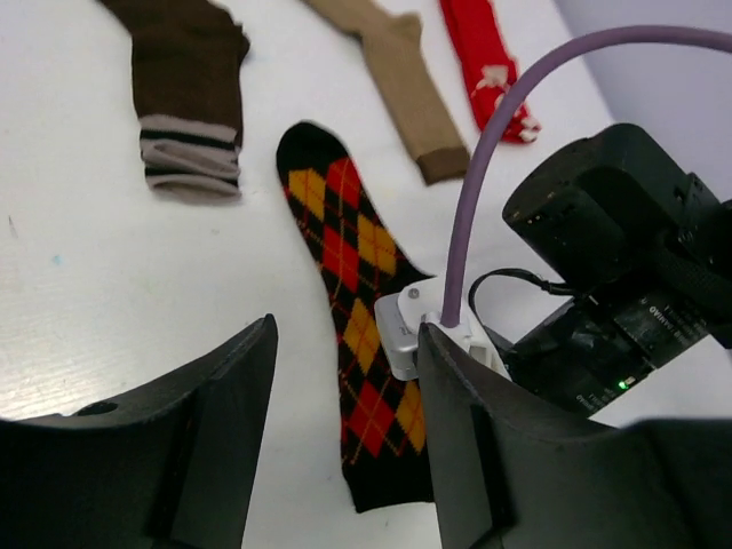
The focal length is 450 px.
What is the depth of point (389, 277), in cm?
38.3
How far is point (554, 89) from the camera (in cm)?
61.7
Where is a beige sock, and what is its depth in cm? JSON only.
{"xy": [390, 37], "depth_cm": 48.2}
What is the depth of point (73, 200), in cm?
30.6
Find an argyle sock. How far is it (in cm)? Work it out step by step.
Pixel: (361, 263)
Edge pixels: (333, 137), (411, 501)
Span in the image = sqrt((411 - 333)^2 + (501 - 137)^2) = 372 px
True span ≈ 30.8 cm
Distance from the camera = focal length * true span / span in the image = 450 * 30.8 / 372 = 37.3 cm
